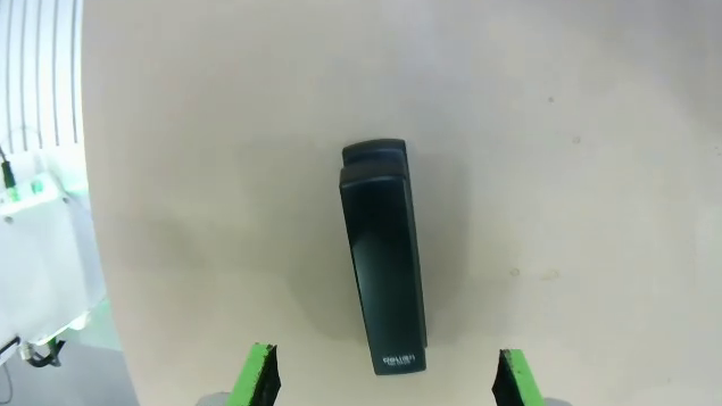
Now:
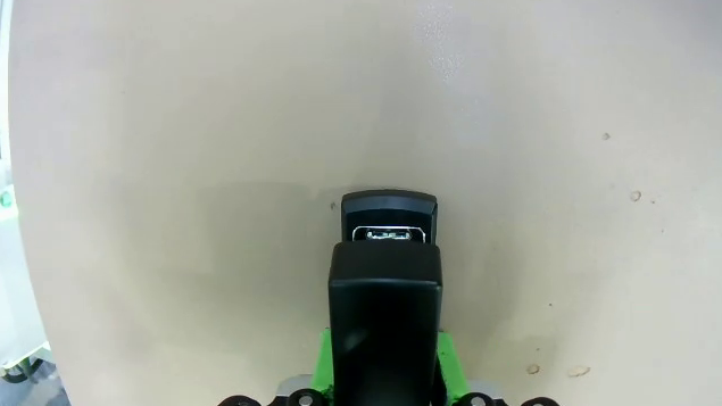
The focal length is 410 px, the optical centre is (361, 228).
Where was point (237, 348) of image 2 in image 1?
[287, 271]
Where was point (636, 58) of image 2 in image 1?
[569, 46]
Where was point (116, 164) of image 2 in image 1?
[190, 131]
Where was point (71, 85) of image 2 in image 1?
[146, 71]
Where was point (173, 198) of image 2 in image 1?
[240, 155]
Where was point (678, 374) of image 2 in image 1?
[629, 282]
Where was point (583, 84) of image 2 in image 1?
[531, 66]
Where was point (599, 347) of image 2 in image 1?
[560, 255]
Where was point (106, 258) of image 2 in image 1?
[175, 209]
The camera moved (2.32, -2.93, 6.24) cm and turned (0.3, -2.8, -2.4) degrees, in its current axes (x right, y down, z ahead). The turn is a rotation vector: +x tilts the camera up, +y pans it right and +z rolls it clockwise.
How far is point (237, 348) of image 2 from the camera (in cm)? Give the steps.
Same point in image 1: (287, 271)
Lens distortion: too large to triangulate
Estimated depth ≈ 17.2 cm
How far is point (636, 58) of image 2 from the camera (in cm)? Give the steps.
Same point in image 1: (569, 46)
Lens distortion: too large to triangulate
Estimated depth ≈ 11.8 cm
